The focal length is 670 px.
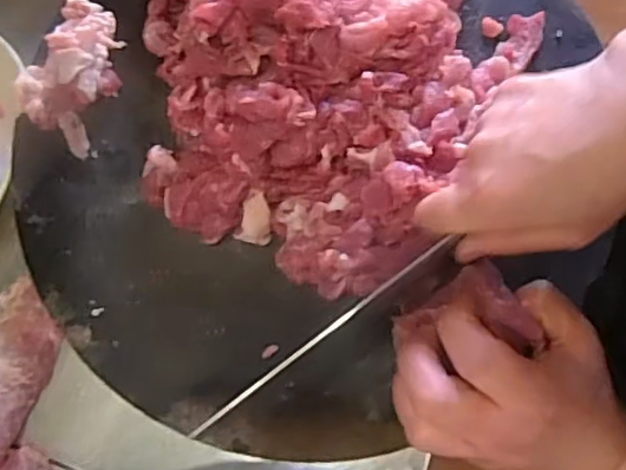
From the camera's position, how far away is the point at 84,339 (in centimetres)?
38.0

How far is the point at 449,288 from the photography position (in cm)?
34.4

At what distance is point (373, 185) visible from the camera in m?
0.354

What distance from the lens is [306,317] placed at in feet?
1.221

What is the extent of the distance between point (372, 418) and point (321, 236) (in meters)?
0.096

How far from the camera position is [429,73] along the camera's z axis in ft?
1.182

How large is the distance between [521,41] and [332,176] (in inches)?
5.44

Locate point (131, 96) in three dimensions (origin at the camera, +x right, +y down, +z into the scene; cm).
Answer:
(-10.8, -8.4, 39.1)

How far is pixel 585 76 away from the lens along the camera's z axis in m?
0.288

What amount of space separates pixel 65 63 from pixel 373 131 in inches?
7.14

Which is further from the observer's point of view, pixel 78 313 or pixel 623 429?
pixel 78 313

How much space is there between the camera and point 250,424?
36.4 centimetres

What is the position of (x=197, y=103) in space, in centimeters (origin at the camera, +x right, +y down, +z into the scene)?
(-6.2, -7.2, 35.6)

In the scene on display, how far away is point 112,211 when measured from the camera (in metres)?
0.386

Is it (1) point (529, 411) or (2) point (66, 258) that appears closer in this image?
(1) point (529, 411)

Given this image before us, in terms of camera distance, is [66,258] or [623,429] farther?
[66,258]

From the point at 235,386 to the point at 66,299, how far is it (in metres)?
0.105

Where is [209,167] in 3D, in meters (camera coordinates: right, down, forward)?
(-0.055, -0.038, 0.361)

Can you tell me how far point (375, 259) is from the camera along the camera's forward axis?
0.362 meters

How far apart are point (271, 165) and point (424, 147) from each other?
3.23 inches

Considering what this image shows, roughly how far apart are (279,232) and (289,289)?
0.032 m
